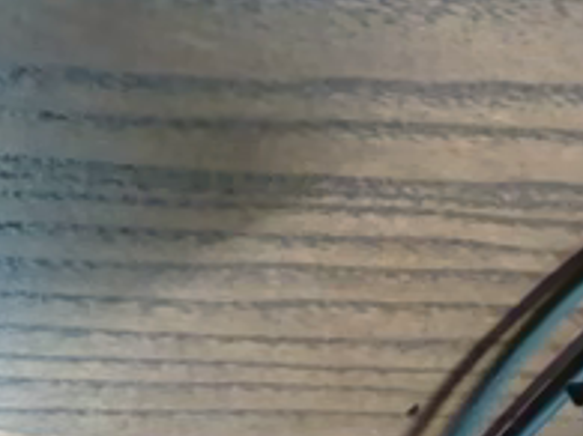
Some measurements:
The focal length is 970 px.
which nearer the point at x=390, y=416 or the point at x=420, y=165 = The point at x=420, y=165.
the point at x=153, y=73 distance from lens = 0.118 m.
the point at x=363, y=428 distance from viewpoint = 0.180 m.
